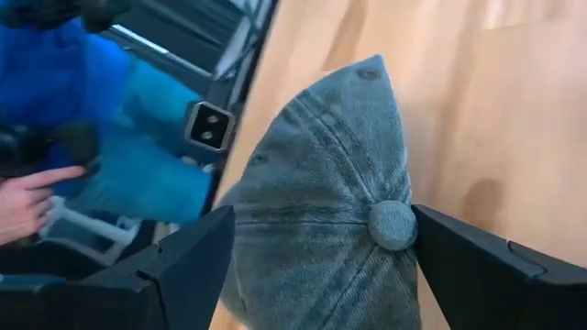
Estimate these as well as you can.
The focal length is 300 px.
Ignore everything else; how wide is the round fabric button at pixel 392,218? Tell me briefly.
For the round fabric button at pixel 392,218, the width is 0.6 in.
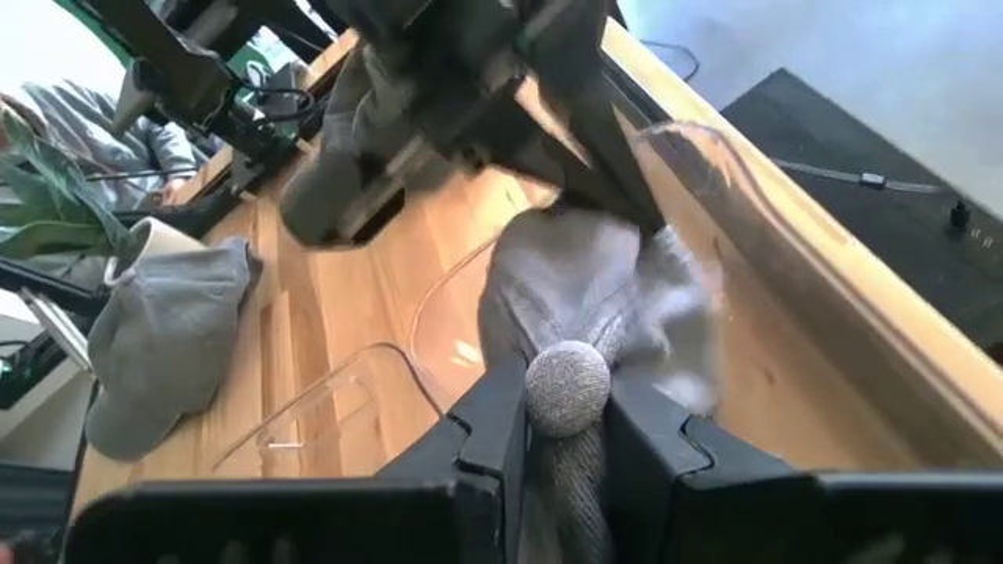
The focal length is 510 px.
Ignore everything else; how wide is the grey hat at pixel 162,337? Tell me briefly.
For the grey hat at pixel 162,337, the width is 5.3 in.
